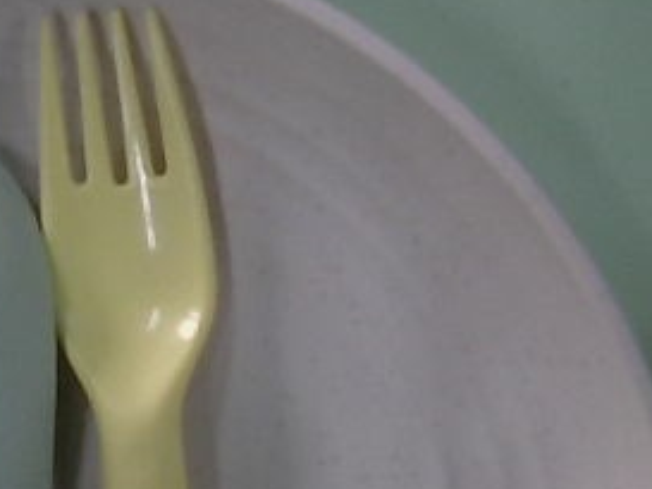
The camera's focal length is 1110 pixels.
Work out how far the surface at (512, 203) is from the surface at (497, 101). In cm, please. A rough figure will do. 3 cm
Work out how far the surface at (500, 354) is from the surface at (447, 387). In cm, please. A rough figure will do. 1 cm
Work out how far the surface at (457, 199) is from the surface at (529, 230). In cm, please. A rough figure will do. 1 cm
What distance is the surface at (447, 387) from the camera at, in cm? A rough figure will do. 16 cm
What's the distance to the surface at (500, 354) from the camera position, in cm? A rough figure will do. 16 cm
